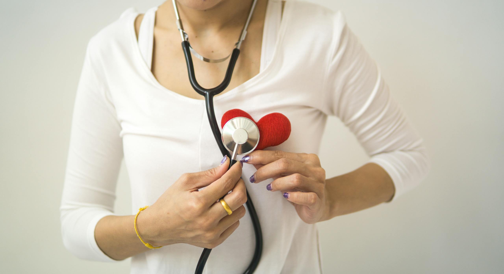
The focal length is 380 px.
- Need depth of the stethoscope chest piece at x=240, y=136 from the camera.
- Maybe 41.9 centimeters.
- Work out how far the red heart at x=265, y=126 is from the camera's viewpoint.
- I'd estimate 44.2 centimeters.
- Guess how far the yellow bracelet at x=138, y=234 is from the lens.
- Depth: 48.3 centimeters.
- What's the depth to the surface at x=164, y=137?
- I'd estimate 50.3 centimeters.
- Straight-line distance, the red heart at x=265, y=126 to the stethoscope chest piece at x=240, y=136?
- Just about 3.9 centimeters.
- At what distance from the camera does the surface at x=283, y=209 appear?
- The camera is 52.0 centimeters from the surface at x=283, y=209.
